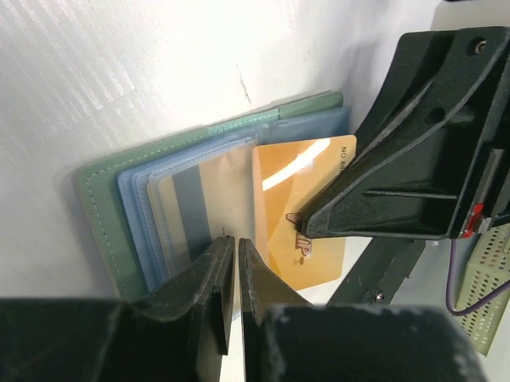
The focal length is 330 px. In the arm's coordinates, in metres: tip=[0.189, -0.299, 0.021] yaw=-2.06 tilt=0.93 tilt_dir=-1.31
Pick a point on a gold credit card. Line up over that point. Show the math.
Gold credit card: pixel (292, 172)
Where the gripper would land: (214, 232)
Error right in the picture ≈ 0.030 m
Error up in the picture ≈ 0.029 m
Picture right, in the arm's axes = (cos(yaw), sin(yaw)) = (cos(-2.06), sin(-2.06)) = (-0.470, -0.883)
Picture up, in the arm's axes = (-sin(yaw), cos(yaw)) = (0.883, -0.470)
Move = error right × picture right + error up × picture up = 0.030 × (-0.470, -0.883) + 0.029 × (0.883, -0.470) = (0.012, -0.040) m
Target = tip + move = (0.189, -0.299) + (0.012, -0.040) = (0.201, -0.339) m
Distance to move = √(0.012² + (-0.040)²) = 0.042 m
Already lined up (within 0.02 m)? 0.042 ≥ 0.02, so no
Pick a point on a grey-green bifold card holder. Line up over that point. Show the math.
Grey-green bifold card holder: pixel (98, 185)
Where the gripper would land: (214, 232)
Error right in the picture ≈ -0.053 m
Error up in the picture ≈ 0.034 m
Picture right, in the arm's axes = (cos(yaw), sin(yaw)) = (cos(-2.06), sin(-2.06)) = (-0.470, -0.883)
Picture up, in the arm's axes = (-sin(yaw), cos(yaw)) = (0.883, -0.470)
Move = error right × picture right + error up × picture up = -0.053 × (-0.470, -0.883) + 0.034 × (0.883, -0.470) = (0.055, 0.031) m
Target = tip + move = (0.189, -0.299) + (0.055, 0.031) = (0.244, -0.268) m
Distance to move = √(0.055² + 0.031²) = 0.063 m
Already lined up (within 0.02 m)? 0.063 ≥ 0.02, so no
